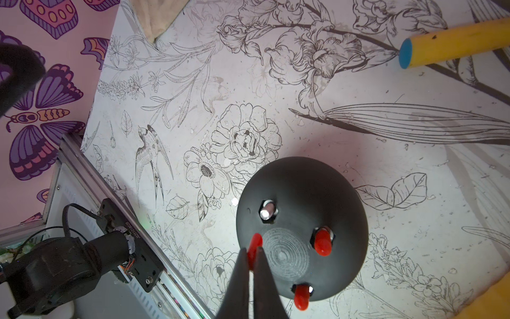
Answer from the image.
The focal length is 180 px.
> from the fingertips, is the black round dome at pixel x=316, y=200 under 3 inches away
Yes
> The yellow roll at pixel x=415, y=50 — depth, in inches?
6.4 inches
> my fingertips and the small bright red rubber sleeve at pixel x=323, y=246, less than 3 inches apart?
Yes
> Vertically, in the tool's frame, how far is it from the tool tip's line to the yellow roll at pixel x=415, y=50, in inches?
Up: 3.7 inches
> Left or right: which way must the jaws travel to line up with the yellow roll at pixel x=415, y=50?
Right
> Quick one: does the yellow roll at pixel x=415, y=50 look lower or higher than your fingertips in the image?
Higher
